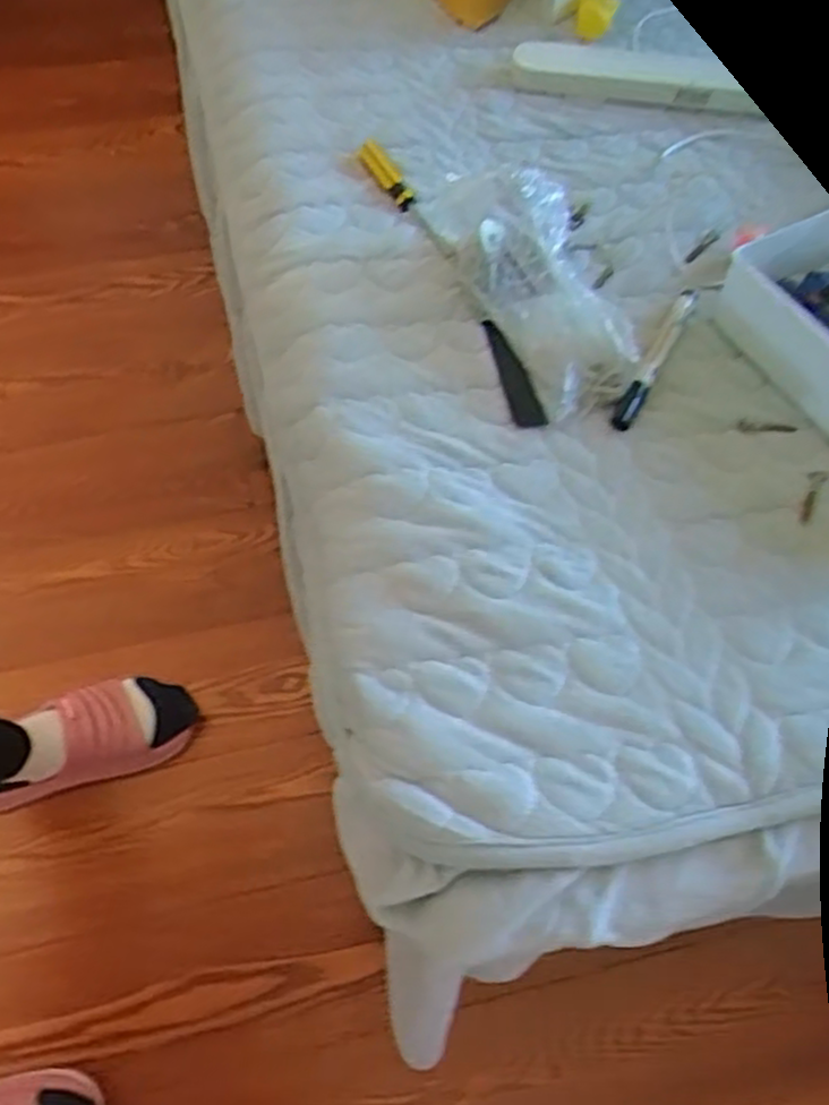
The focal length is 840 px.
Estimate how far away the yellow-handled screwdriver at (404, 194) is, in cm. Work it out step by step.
Opposite edges: (361, 144), (453, 258)
Real size parallel to the image plane ≈ 11.6 cm
Apparent size = sqrt((453 - 361)^2 + (258 - 144)^2) = 146 px
Distance = focal length * real size / apparent size = 840 * 11.6 / 146 = 66.7 cm
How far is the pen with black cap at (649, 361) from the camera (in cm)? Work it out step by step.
Opposite edges: (690, 289), (616, 429)
Real size parallel to the image plane ≈ 11.2 cm
Apparent size = sqrt((690 - 616)^2 + (429 - 289)^2) = 158 px
Distance = focal length * real size / apparent size = 840 * 11.2 / 158 = 59.5 cm
